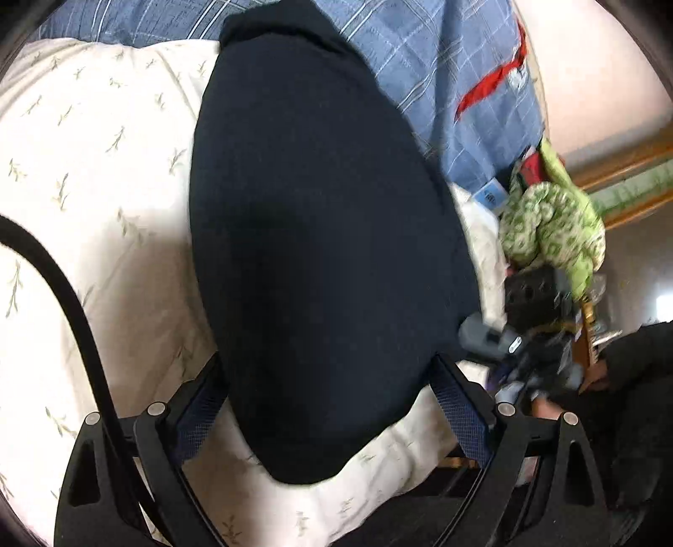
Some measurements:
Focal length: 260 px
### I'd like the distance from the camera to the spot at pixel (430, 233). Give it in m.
0.152 metres from the camera.

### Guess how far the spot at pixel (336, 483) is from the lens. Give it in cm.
The depth is 13.8 centimetres.

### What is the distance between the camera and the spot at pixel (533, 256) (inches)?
It's about 21.2 inches away.

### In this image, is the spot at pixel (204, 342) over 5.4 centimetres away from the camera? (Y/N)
Y

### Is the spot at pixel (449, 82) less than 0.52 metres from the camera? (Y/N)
Y

